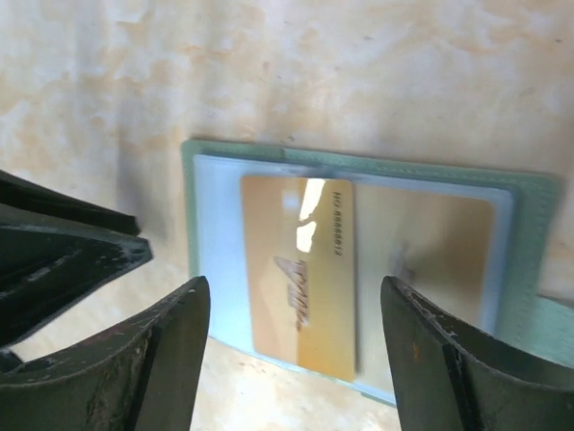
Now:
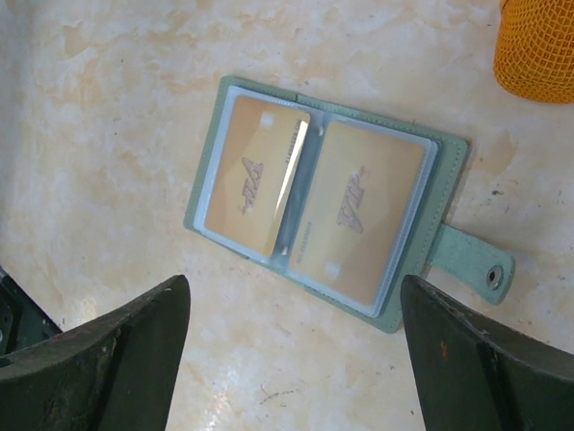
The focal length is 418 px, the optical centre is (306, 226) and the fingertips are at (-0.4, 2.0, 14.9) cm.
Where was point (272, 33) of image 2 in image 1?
[232, 70]
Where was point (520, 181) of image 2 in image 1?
out of view
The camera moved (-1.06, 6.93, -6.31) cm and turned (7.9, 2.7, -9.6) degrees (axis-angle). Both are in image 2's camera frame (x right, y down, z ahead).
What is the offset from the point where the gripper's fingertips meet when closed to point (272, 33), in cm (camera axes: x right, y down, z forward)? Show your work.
In image 1: (232, 70)
Lens distortion: small
Corrected for the turn = (232, 70) rotated by (-7.9, -2.7, 9.6) degrees = (237, 120)
Disparity in y = 120 - 33 = 87 px
Pixels from centre = 120 - 226 = -106 px
Depth = (focal length * move down - pixels from centre * move ahead) / disparity = (418 * 6.93 - (-106) * (-6.31)) / 87 = (2896.74 - 668.86) / 87 = 2227.88 / 87 = 25.6 cm
Right of the camera = (x - centre x) * depth / focal length = (272 - 306) * 25.6 / 418 = -2.1 cm
Down from the camera = (y - centre y) * depth / focal length = (33 - 226) * 25.6 / 418 = -11.8 cm
From the fingertips = (right, down, depth) - fingertips = (-2.1, -11.8, 25.6) - (-0.4, 2.0, 14.9) = (-1.7, -13.8, 10.7) cm
If I closed now, would that point be between the fingertips? no
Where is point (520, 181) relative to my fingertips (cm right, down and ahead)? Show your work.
In image 1: out of view, so can't triangulate
Depth by eye: about 18.9 cm
Right of the camera = (x - centre x) * depth / focal length = (520 - 306) * 18.9 / 418 = 9.7 cm
Down from the camera = (y - centre y) * depth / focal length = (181 - 226) * 18.9 / 418 = -2.0 cm
From the fingertips = (right, down, depth) - fingertips = (9.7, -2.0, 18.9) - (-0.4, 2.0, 14.9) = (10.1, -4.0, 4.0) cm
If I closed now, would that point be between the fingertips? no
